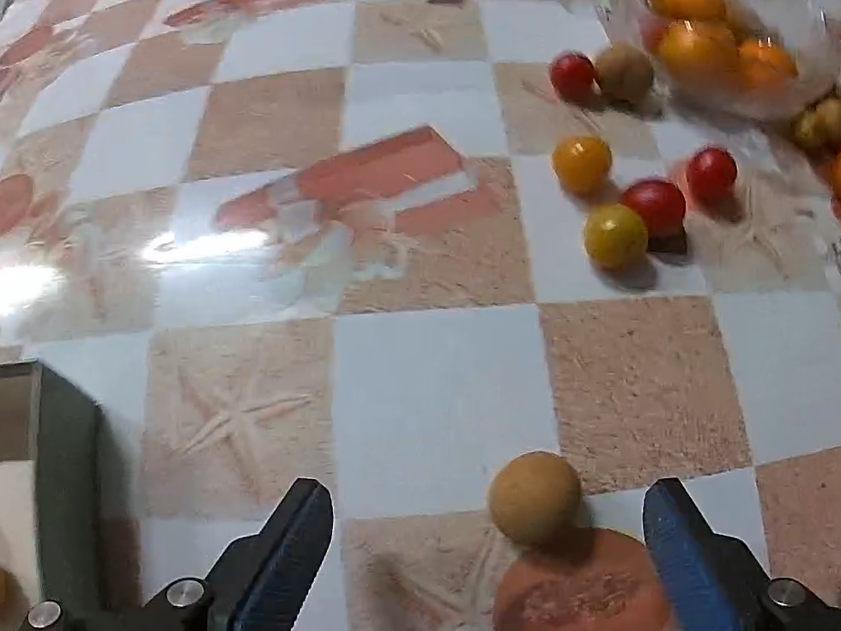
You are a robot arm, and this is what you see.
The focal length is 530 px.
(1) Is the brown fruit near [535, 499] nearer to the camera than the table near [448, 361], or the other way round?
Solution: the brown fruit
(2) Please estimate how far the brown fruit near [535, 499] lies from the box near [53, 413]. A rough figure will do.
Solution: 140 millimeters
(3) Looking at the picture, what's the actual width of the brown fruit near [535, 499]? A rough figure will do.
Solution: 25 millimeters
